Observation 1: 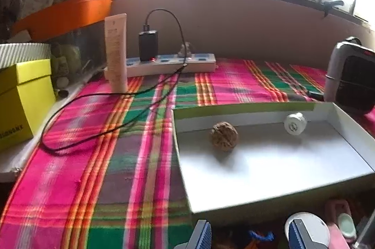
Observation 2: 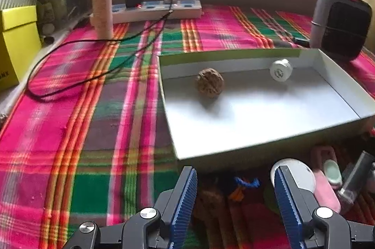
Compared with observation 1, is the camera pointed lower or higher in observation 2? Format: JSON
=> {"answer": "lower"}
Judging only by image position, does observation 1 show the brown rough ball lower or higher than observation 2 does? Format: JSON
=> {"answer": "lower"}
